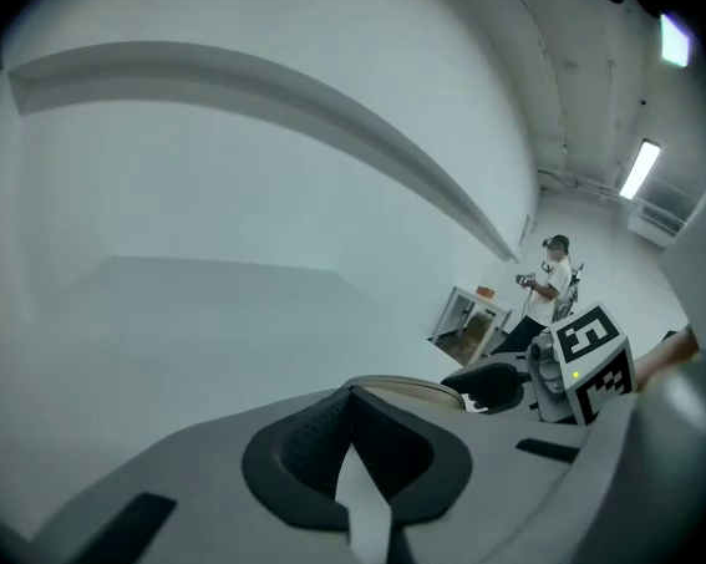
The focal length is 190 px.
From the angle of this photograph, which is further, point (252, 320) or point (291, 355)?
point (252, 320)

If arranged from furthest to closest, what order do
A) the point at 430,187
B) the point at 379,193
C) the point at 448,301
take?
the point at 448,301
the point at 430,187
the point at 379,193

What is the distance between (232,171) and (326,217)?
465 mm

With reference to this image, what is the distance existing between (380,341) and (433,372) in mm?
155

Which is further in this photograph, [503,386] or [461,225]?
[461,225]

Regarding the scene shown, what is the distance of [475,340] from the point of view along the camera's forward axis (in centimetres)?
266.7

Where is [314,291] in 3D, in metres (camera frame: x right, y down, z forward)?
(-0.140, 0.036, 0.673)

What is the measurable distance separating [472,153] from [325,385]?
5.485 feet

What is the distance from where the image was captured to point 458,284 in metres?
2.065

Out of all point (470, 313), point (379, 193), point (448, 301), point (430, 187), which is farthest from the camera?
point (470, 313)

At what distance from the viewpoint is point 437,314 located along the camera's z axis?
2053 mm

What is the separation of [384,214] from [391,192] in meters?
0.140

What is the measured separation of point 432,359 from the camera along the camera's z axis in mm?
459

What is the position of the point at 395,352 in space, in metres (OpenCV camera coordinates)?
(0.108, 0.178, 0.449)

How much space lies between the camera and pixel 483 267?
7.778 feet

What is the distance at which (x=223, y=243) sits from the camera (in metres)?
0.683

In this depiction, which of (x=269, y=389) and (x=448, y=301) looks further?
(x=448, y=301)

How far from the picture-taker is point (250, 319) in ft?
1.349

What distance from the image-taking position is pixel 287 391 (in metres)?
0.262

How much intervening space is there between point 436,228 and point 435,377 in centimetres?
130.6

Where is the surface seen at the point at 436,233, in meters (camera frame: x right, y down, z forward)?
(0.670, -0.395, 1.440)

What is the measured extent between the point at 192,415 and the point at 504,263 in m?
4.238

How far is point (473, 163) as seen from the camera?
3.816ft
